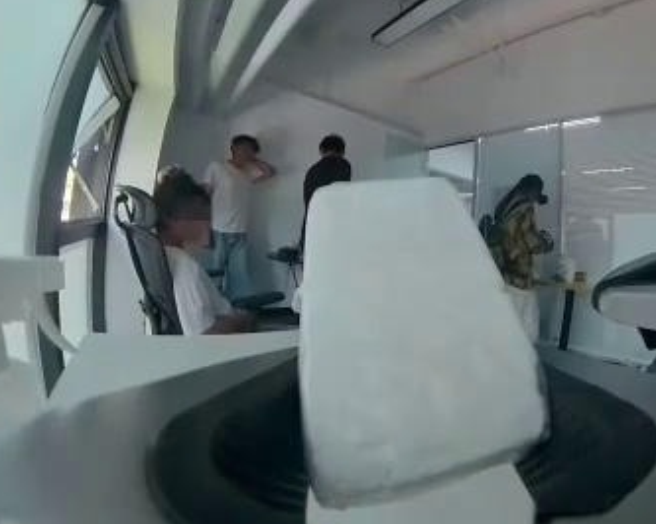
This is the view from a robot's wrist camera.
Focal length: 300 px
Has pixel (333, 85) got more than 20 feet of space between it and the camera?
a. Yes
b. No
b
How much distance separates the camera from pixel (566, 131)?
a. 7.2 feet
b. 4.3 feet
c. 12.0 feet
a
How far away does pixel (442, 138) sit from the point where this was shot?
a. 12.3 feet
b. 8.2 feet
a
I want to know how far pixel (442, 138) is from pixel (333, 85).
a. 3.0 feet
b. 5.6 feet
b
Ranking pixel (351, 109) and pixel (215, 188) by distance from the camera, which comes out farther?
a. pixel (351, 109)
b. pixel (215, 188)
a
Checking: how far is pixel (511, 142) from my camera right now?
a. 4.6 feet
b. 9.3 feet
b
